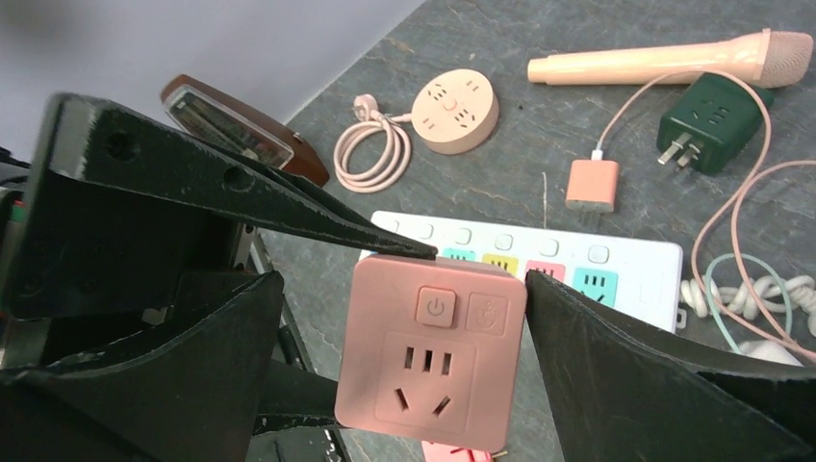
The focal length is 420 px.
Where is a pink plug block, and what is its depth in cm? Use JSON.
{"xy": [432, 346], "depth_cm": 13.9}
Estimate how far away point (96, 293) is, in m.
0.124
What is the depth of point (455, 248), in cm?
41.5
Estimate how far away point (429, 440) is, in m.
0.142
